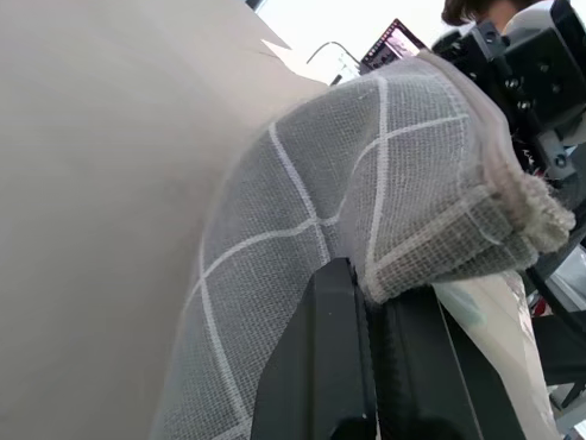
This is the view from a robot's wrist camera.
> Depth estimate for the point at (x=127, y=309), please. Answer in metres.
0.118 m
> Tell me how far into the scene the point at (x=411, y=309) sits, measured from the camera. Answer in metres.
0.069 m
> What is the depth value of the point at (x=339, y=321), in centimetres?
6.6 cm
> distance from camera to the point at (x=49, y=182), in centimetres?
14.7 cm
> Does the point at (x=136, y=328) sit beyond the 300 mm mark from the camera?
no
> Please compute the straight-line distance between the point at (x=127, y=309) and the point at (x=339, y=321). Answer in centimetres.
7.0 cm
